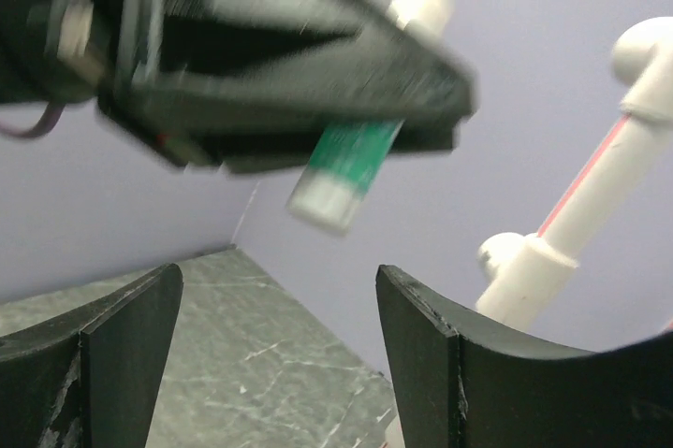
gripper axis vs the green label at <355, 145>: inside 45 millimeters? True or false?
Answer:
false
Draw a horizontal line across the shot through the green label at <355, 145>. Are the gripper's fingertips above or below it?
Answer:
below
